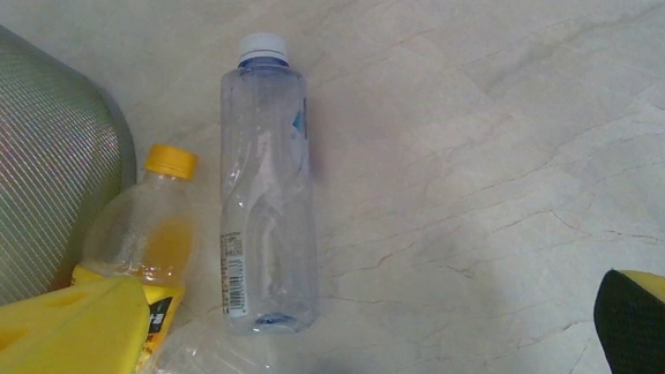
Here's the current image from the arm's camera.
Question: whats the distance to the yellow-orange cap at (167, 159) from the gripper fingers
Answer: 225 millimeters

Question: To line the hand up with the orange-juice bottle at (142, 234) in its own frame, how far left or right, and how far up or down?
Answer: 131 millimeters to the left and 101 millimeters down

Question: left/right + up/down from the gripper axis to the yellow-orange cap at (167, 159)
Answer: 124 millimeters to the left and 70 millimeters down

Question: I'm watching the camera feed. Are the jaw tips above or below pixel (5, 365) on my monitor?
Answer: above

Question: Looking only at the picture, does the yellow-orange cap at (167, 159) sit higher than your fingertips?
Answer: yes

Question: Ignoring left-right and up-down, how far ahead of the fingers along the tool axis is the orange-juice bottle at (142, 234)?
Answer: 139 millimeters

